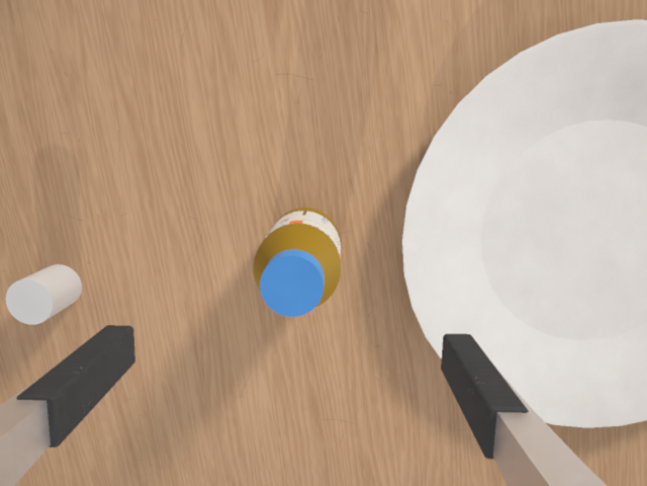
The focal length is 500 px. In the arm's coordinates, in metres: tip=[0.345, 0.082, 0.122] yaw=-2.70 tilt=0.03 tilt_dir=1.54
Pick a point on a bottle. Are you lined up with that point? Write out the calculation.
Bottle: pixel (298, 262)
Spot straight below the gripper: (311, 246)
Error right in the image ≈ -0.005 m
Error up in the image ≈ -0.003 m
Image right, in the arm's axes = (cos(yaw), sin(yaw)) = (cos(-2.70), sin(-2.70)) = (-0.904, -0.427)
Image up, in the arm's axes = (-sin(yaw), cos(yaw)) = (0.427, -0.904)
Move = error right · image right + error up · image up = -0.005 · (-0.904, -0.427) + (-0.003) · (0.427, -0.904) = (0.003, 0.005) m
New position = tip + move = (0.345, 0.082) + (0.003, 0.005) = (0.348, 0.087) m
Length of the move = √(0.003² + 0.005²) = 0.006 m
Lined up (within 0.02 m)? 0.006 < 0.02, so yes
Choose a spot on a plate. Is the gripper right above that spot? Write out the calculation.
Plate: pixel (544, 225)
Spot straight below the gripper: (311, 246)
Error right in the image ≈ 0.146 m
Error up in the image ≈ 0.000 m
Image right, in the arm's axes = (cos(yaw), sin(yaw)) = (cos(-2.70), sin(-2.70)) = (-0.904, -0.427)
Image up, in the arm's axes = (-sin(yaw), cos(yaw)) = (0.427, -0.904)
Move = error right · image right + error up · image up = 0.146 · (-0.904, -0.427) + 0.000 · (0.427, -0.904) = (-0.132, -0.062) m
New position = tip + move = (0.345, 0.082) + (-0.132, -0.062) = (0.213, 0.020) m
Length of the move = √((-0.132)² + (-0.062)²) = 0.146 m
Lined up (within 0.02 m)? 0.146 ≥ 0.02, so no
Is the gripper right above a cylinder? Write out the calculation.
Cylinder: pixel (43, 294)
Spot straight below the gripper: (311, 246)
Error right in the image ≈ -0.165 m
Error up in the image ≈ -0.043 m
Image right, in the arm's axes = (cos(yaw), sin(yaw)) = (cos(-2.70), sin(-2.70)) = (-0.904, -0.427)
Image up, in the arm's axes = (-sin(yaw), cos(yaw)) = (0.427, -0.904)
Move = error right · image right + error up · image up = -0.165 · (-0.904, -0.427) + (-0.043) · (0.427, -0.904) = (0.131, 0.109) m
New position = tip + move = (0.345, 0.082) + (0.131, 0.109) = (0.476, 0.191) m
Length of the move = √(0.131² + 0.109²) = 0.170 m
Lined up (within 0.02 m)? 0.170 ≥ 0.02, so no
